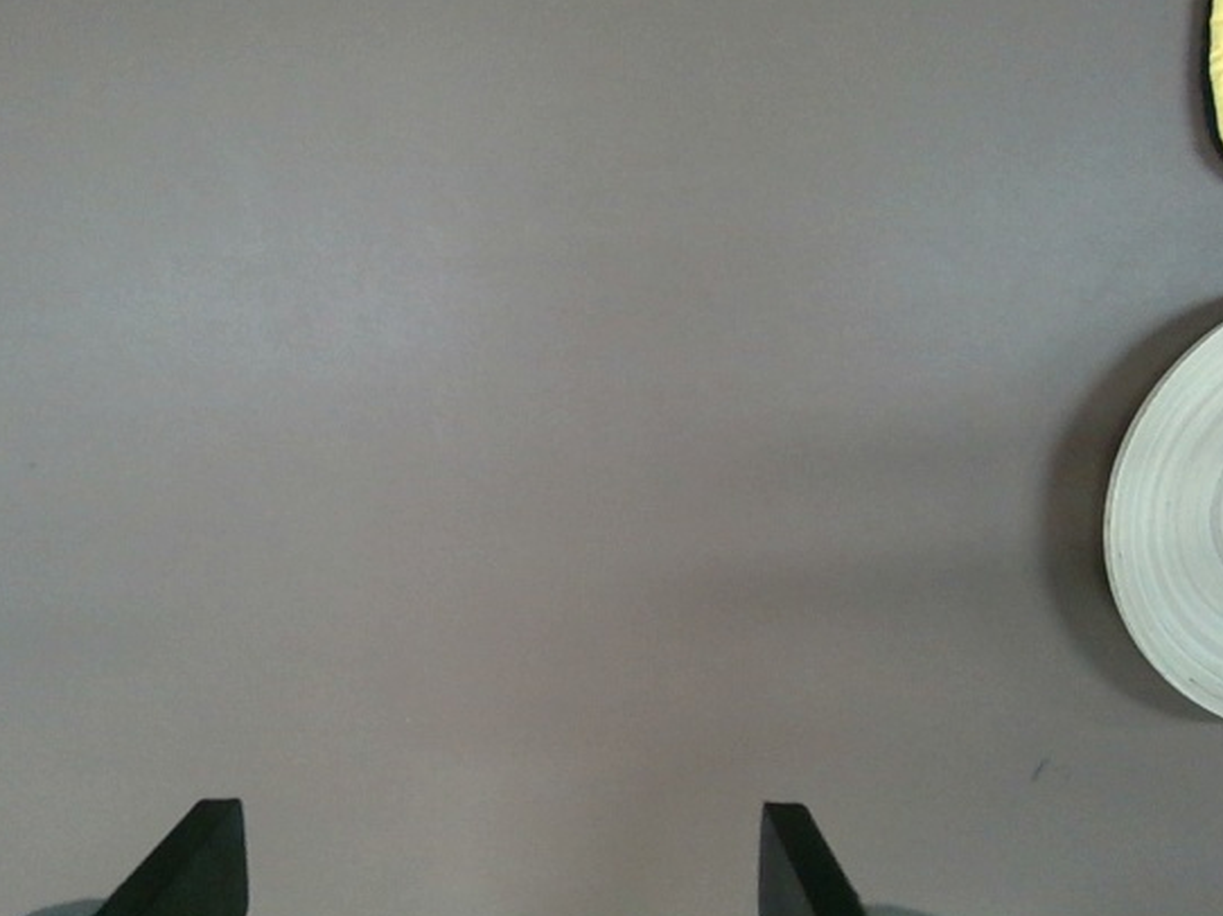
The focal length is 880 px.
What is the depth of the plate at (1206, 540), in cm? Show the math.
Actual size ≈ 23.6 cm
Opposite edges: (1188, 350), (1188, 698)
Size in the image = 698 - 350 = 348 px
Depth = focal length * actual size / size in the image = 880 * 23.6 / 348 = 59.7 cm
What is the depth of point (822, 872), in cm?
12.5
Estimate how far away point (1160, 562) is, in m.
0.579
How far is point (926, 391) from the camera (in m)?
0.586
